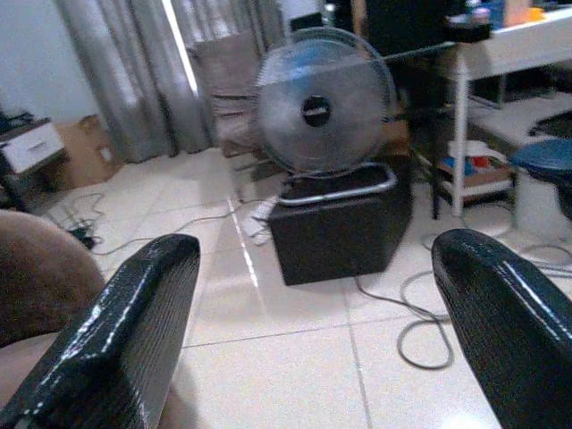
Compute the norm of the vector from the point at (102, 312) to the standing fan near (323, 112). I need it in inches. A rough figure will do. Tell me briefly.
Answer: Roughly 41 inches in a straight line.
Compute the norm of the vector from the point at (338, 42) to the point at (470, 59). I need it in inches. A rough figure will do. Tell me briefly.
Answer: Roughly 18 inches in a straight line.
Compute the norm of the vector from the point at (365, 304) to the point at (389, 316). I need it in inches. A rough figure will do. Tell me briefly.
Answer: Roughly 3 inches in a straight line.
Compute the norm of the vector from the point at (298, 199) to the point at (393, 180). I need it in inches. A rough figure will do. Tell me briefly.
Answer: Roughly 12 inches in a straight line.
